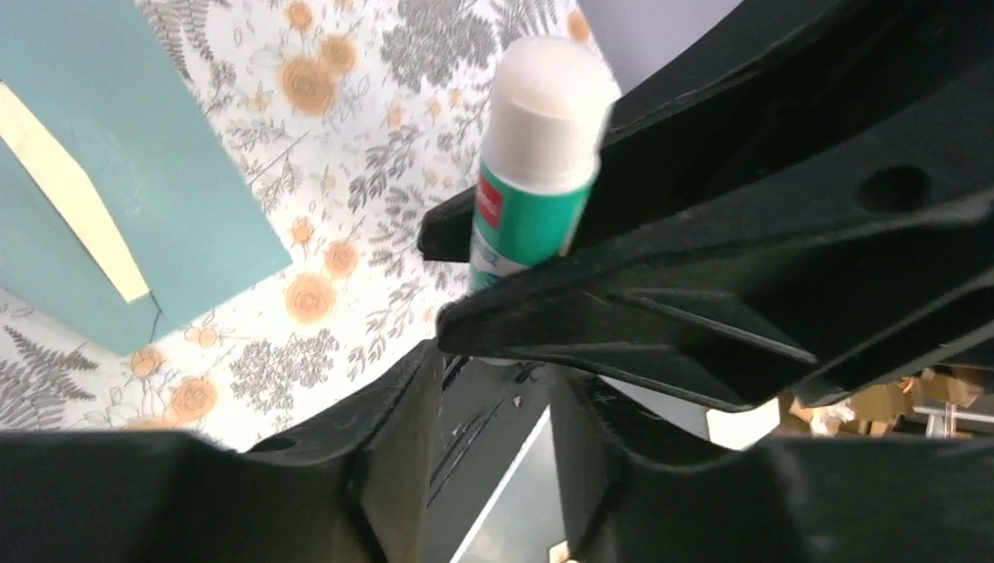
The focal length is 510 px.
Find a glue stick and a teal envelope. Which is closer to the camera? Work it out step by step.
Glue stick: at (553, 88), depth ≈ 6.9 cm
Teal envelope: at (88, 70), depth ≈ 31.4 cm
Depths: 6.9 < 31.4
Closer to the camera: glue stick
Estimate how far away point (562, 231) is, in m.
0.089
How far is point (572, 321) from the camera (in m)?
0.100
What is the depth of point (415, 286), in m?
0.464
